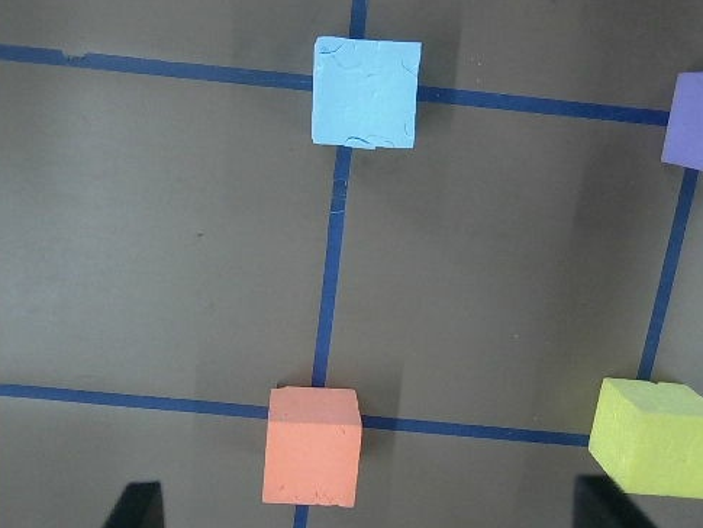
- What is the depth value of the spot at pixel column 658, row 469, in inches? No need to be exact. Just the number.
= 18
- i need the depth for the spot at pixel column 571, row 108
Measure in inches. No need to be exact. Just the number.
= 18
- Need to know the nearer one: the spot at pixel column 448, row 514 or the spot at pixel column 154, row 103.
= spot at pixel column 154, row 103
